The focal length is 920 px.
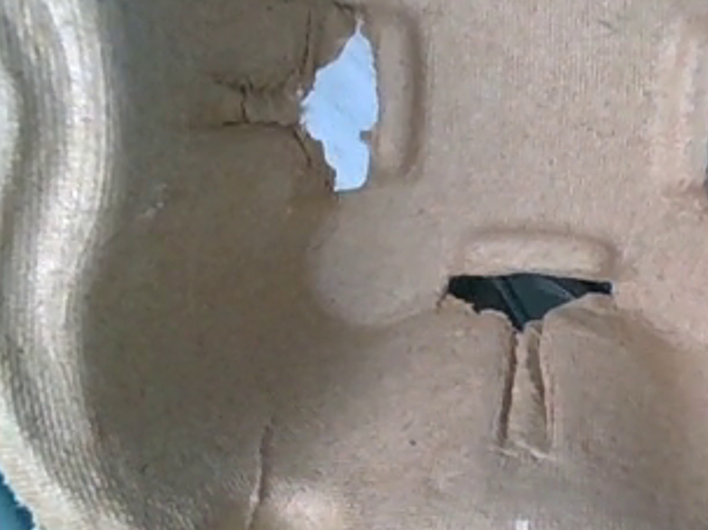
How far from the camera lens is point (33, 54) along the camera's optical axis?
0.08m

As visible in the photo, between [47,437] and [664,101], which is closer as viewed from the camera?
[47,437]

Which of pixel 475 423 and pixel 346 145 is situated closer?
pixel 475 423

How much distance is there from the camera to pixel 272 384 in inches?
4.06

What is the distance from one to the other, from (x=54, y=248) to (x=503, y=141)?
0.06 metres

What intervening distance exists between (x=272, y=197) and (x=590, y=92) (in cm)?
4.1

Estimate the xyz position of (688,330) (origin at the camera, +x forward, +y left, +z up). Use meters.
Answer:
(0.109, -0.042, -0.008)

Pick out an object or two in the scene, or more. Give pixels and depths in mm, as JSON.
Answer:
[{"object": "brown pulp carrier", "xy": [526, 253], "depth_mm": 115}]

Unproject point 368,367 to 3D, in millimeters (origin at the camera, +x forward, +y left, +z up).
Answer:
(108, -2, -12)

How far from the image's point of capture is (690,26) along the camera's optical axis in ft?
0.35

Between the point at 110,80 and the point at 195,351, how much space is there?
0.094 feet

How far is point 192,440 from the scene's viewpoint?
9.5cm

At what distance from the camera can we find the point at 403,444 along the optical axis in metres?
0.09

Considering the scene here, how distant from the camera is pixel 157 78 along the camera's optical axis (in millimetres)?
88

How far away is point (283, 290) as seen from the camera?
0.11m

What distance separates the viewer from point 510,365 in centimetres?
10.2

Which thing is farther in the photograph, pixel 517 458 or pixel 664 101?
pixel 664 101
